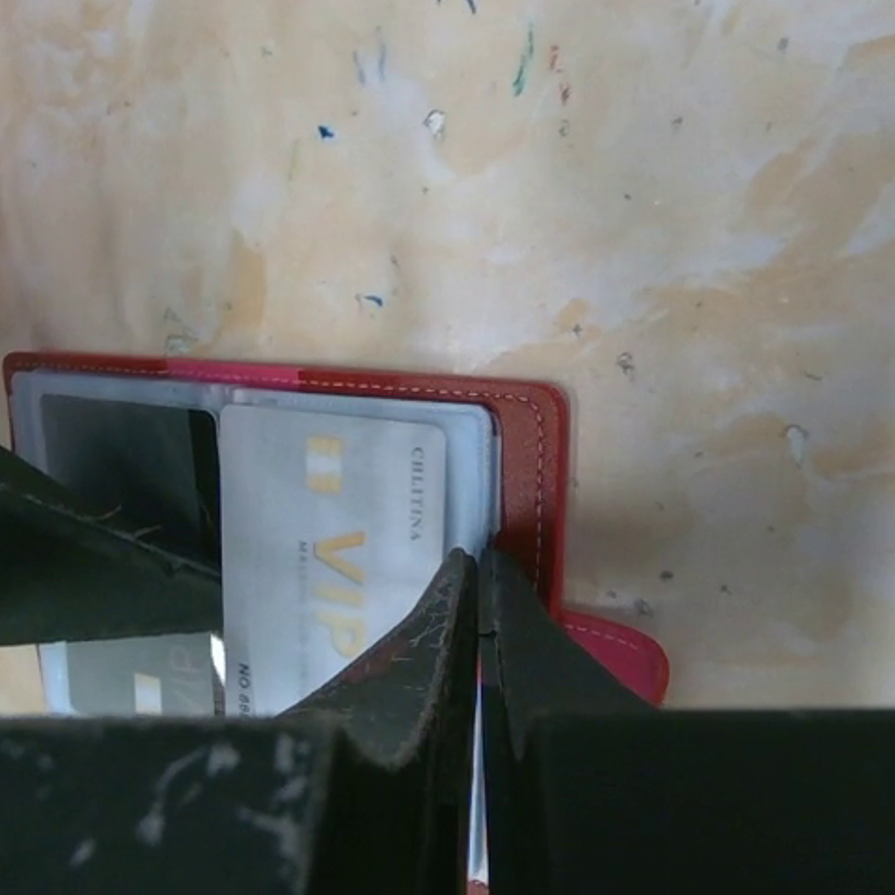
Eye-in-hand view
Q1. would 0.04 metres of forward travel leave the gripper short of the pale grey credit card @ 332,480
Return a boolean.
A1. False

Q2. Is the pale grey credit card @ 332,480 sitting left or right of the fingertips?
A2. Left.

